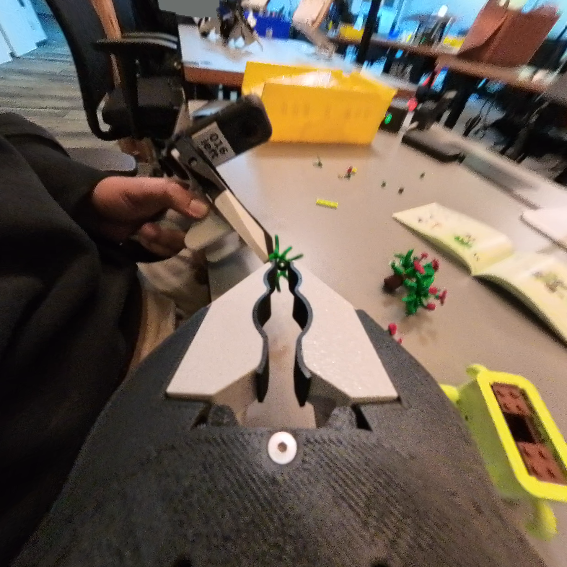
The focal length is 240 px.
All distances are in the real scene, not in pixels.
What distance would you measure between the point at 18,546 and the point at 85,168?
266 mm

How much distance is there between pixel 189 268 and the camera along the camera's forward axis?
13.22 inches

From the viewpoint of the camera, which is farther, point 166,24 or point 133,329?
point 166,24

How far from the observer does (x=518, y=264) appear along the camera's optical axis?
0.29 m

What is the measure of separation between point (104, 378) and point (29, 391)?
39 millimetres

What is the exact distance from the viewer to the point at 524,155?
1599 millimetres

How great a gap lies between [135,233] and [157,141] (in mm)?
1137

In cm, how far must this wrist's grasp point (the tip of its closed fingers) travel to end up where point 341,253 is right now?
16.1

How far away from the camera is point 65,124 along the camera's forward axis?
6.826 ft

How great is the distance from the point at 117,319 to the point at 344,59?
1.55 m

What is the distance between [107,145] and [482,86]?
280.3 cm

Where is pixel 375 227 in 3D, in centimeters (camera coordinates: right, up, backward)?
(13.1, 7.9, -34.0)

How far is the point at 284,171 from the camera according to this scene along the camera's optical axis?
0.43 m

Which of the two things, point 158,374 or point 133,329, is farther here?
point 133,329

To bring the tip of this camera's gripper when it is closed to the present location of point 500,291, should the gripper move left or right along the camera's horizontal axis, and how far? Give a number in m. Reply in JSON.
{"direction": "right", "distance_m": 0.256}

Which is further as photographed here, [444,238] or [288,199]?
[288,199]

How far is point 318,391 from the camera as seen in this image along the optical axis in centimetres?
7.0

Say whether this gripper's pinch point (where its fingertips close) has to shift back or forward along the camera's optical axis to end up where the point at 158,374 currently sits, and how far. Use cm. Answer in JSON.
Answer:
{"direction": "back", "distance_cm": 8.4}

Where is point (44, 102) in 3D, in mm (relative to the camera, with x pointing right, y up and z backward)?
(-2368, 1790, -2354)

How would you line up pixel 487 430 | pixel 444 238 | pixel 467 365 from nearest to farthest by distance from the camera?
1. pixel 487 430
2. pixel 467 365
3. pixel 444 238

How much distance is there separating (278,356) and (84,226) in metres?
0.22

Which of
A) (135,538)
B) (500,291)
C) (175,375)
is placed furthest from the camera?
(500,291)

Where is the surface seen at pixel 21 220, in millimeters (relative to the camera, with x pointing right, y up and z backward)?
(-156, 38, -142)

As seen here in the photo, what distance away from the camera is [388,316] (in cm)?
23.9

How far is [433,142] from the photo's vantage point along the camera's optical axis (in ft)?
1.86

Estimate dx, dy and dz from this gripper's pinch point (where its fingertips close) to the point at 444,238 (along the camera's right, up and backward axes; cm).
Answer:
(21.4, 4.5, -16.3)

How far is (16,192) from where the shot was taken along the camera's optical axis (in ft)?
0.49
